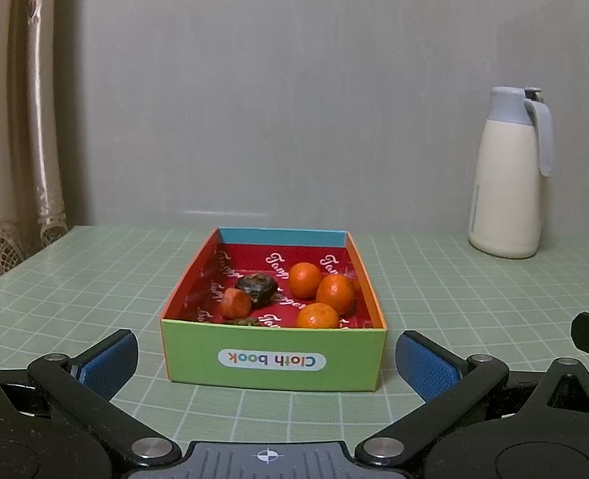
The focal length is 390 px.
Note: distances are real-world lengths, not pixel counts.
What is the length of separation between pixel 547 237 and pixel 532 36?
38.8 cm

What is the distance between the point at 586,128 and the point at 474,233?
0.359 metres

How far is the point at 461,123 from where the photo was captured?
634 millimetres

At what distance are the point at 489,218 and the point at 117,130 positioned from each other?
0.675 meters

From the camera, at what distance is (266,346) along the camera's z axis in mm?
269

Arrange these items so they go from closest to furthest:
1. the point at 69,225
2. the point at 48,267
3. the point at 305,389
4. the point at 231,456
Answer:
the point at 231,456, the point at 305,389, the point at 48,267, the point at 69,225

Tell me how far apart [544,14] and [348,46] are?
1.340 ft

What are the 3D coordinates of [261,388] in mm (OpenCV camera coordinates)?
(-24, 114, 285)

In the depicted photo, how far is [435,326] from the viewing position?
0.382m

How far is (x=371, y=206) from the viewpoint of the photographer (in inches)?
27.16

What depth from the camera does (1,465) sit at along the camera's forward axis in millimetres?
43

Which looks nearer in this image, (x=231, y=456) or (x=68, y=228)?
(x=231, y=456)

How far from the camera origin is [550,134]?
46.0cm

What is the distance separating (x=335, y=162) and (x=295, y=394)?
470mm

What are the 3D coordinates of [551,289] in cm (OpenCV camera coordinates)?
(35.1, 6.8, 45.0)

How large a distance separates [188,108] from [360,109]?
302mm

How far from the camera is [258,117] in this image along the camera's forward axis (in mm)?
658

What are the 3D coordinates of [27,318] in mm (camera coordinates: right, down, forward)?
(-283, 85, 345)

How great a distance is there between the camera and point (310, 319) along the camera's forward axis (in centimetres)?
33.4

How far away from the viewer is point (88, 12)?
1.991 ft

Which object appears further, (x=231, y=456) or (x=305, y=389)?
(x=305, y=389)

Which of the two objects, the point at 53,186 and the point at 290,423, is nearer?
the point at 290,423

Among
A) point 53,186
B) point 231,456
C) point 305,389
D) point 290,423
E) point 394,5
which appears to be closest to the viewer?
point 231,456
